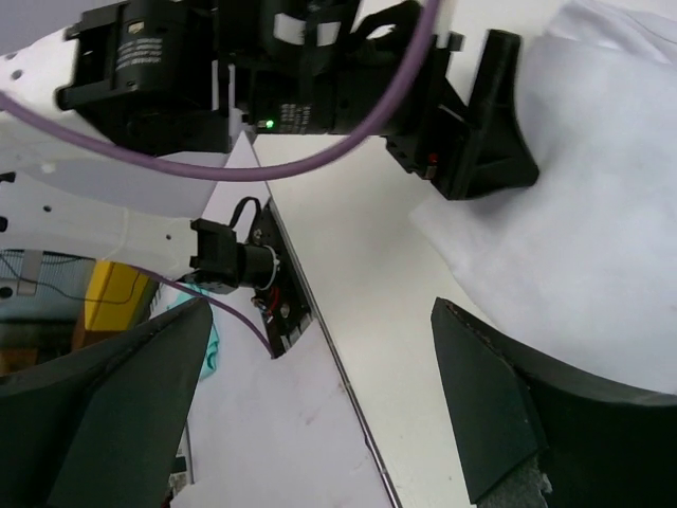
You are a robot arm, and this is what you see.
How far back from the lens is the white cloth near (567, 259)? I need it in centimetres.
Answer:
30.1 cm
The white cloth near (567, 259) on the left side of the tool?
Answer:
No
